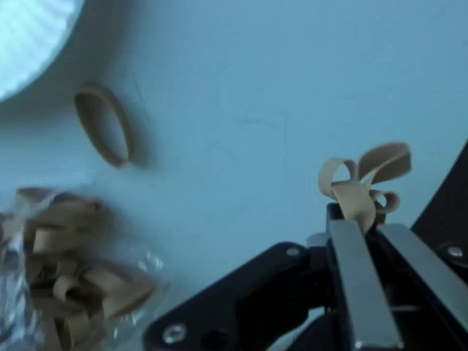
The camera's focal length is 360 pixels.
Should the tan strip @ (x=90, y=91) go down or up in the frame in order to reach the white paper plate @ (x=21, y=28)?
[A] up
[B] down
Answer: A
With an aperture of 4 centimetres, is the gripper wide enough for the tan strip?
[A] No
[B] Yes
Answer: B
